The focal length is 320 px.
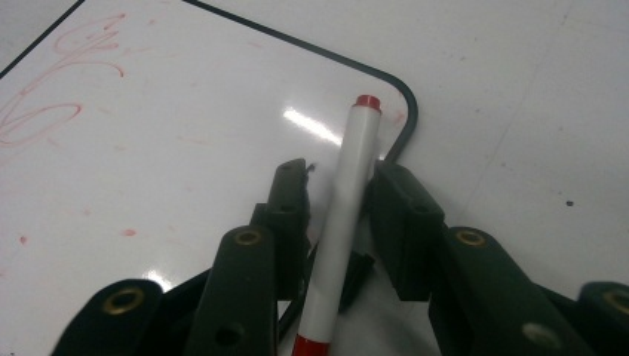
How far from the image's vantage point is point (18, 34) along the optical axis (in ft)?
0.632

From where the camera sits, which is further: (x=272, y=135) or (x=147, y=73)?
(x=147, y=73)

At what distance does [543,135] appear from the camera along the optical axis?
113 mm

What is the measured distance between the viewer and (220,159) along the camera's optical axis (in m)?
0.128

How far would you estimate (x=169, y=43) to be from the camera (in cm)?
16.1

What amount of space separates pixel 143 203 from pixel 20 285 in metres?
0.055

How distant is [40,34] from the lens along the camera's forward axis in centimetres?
18.8

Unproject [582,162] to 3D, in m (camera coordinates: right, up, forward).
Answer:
(0.090, 0.005, 0.107)

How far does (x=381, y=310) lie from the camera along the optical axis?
100 millimetres

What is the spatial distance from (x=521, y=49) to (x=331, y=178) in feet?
0.308

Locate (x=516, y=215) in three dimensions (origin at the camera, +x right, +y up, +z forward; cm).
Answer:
(6.6, -1.2, 10.4)

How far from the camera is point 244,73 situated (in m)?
0.144

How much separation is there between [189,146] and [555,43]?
0.152 metres

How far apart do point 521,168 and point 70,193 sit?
176mm

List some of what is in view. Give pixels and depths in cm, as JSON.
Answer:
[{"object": "red-and-white marker", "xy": [349, 200], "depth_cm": 9.1}]

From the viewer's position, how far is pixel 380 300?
10.2cm

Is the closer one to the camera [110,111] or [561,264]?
[561,264]

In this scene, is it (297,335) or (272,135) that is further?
(272,135)
